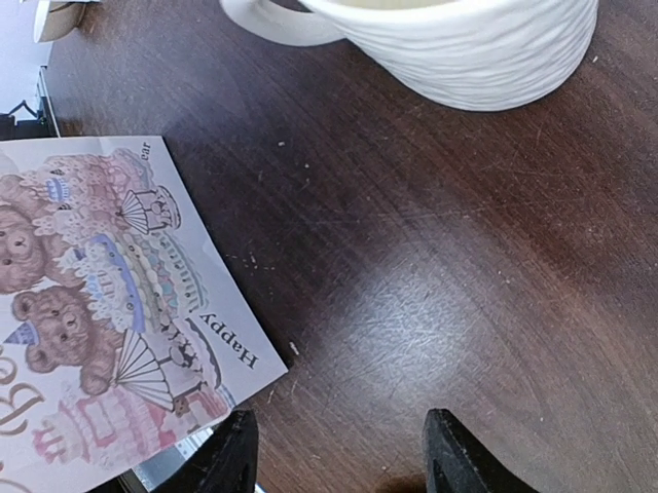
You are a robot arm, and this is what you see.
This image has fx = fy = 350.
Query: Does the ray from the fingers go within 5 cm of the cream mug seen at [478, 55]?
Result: No
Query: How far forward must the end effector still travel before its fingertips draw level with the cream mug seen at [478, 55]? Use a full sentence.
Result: The approach depth from the fingertips to the cream mug seen at [478, 55] is about 0.9 in.
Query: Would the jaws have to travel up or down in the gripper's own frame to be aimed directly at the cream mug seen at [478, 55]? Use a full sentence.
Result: In the gripper frame, the vertical direction toward the cream mug seen at [478, 55] is up.
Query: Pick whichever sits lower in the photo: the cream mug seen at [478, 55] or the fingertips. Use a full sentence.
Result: The fingertips are lower in the photo.
